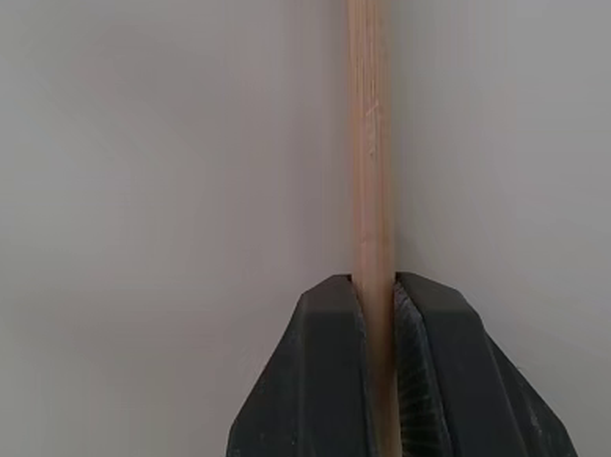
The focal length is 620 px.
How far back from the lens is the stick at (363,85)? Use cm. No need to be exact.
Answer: It's roughly 9 cm from the lens.
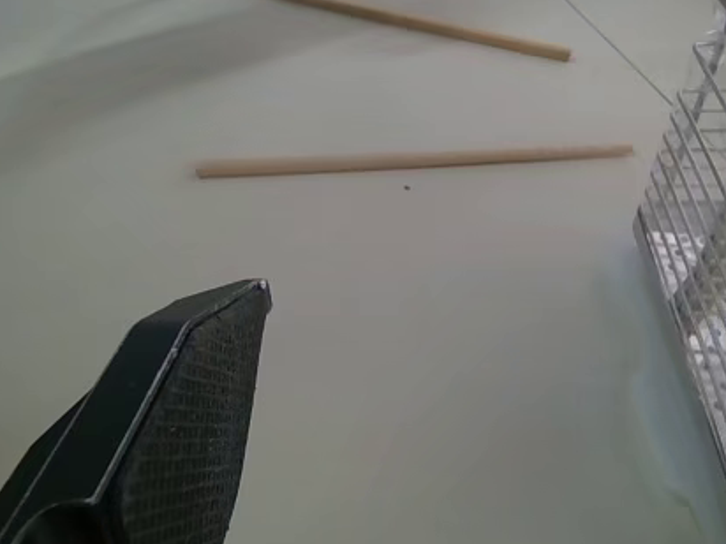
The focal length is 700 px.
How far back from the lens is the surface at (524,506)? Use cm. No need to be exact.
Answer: It's roughly 23 cm from the lens.
